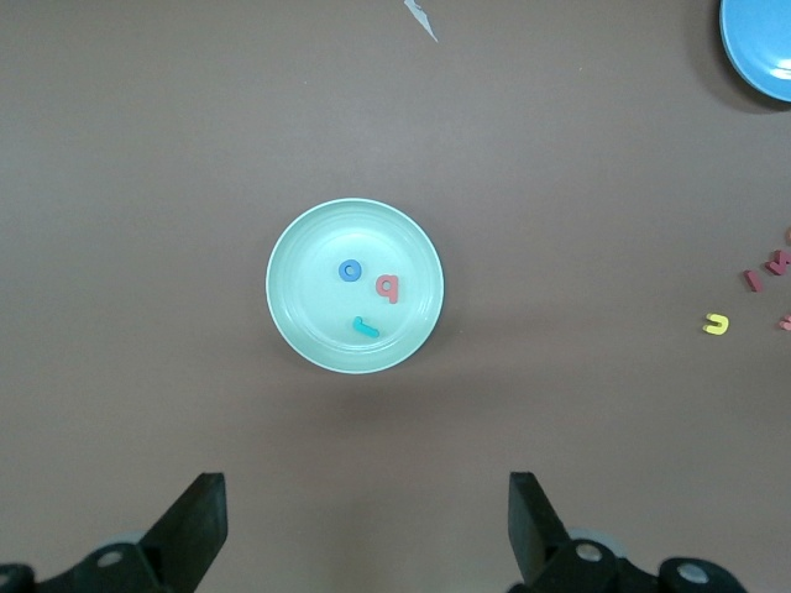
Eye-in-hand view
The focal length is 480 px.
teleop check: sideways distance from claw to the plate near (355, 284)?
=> Left: 0.041 m.
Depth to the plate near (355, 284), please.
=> Around 0.551 m.
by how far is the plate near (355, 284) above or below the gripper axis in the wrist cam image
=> Up: 0.048 m.
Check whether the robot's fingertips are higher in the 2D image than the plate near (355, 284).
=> No.
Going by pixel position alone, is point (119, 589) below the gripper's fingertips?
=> Yes.
